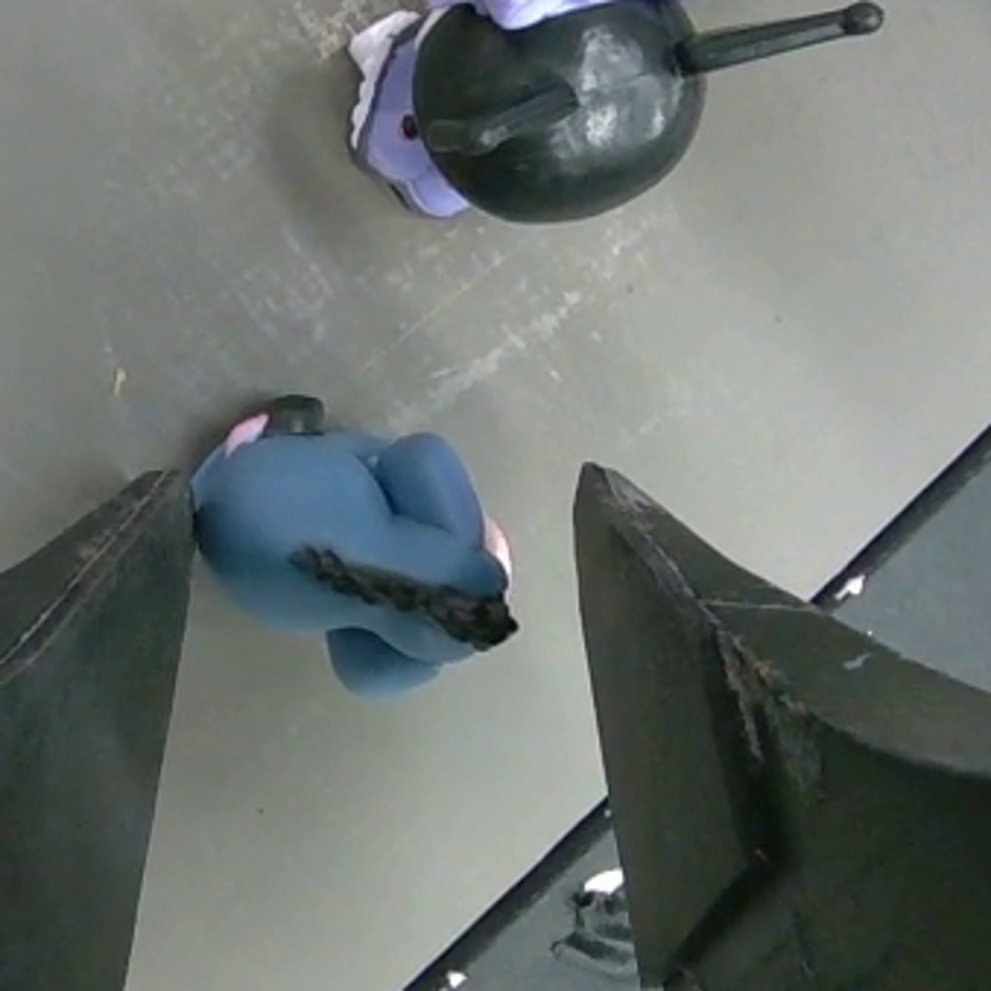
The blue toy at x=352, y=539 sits 0.6 in from the gripper's fingertips.
